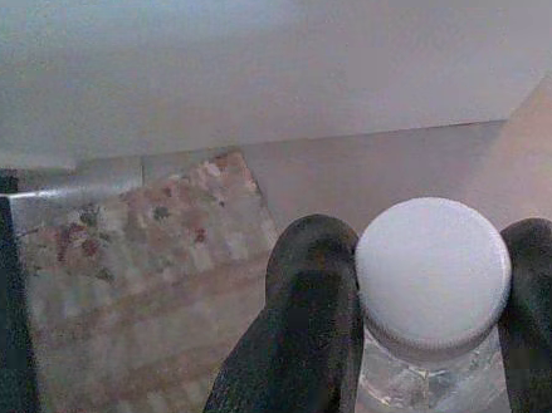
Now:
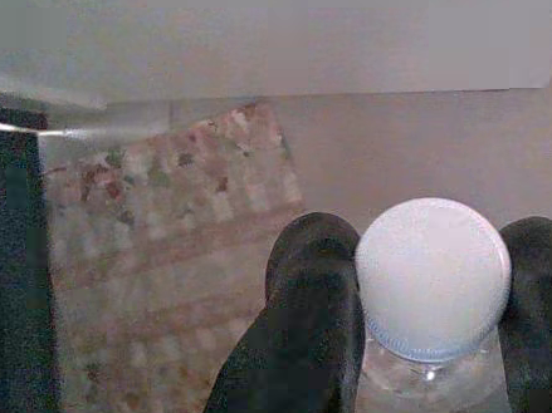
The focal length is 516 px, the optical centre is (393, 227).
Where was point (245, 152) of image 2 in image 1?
[221, 202]
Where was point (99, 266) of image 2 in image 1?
[80, 325]
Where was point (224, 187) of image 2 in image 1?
[202, 238]
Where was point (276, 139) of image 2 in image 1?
[250, 187]
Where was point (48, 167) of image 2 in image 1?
[21, 230]
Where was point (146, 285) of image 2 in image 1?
[129, 341]
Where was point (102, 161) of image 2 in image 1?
[76, 220]
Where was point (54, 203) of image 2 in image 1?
[31, 265]
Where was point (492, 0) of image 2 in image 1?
[443, 59]
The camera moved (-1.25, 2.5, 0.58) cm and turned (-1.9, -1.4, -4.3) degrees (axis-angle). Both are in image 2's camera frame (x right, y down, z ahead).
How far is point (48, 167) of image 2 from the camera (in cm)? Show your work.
Match in image 1: (21, 230)
Lens distortion: small
With the camera's turn undone = (21, 230) rotated by (1.9, 1.4, 4.3) degrees = (41, 186)
Disparity in y = 186 - 167 = 19 px
Pixels from centre = 186 - 227 = -41 px
Depth = (focal length × move down - pixels from centre × move ahead) / disparity = (516 × 2.5 - (-41) × 0.58) / 19 = (1290 - (-23.78)) / 19 = 1313.78 / 19 = 69.1 cm
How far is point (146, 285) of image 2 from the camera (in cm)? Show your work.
Match in image 1: (129, 341)
Lens distortion: small
With the camera's turn undone = (129, 341) rotated by (1.9, 1.4, 4.3) degrees = (139, 303)
Disparity in y = 303 - 285 = 18 px
Pixels from centre = 303 - 227 = 76 px
Depth = (focal length × move down - pixels from centre × move ahead) / disparity = (516 × 2.5 - 76 × 0.58) / 18 = (1290 - 44.08) / 18 = 1245.92 / 18 = 69.2 cm
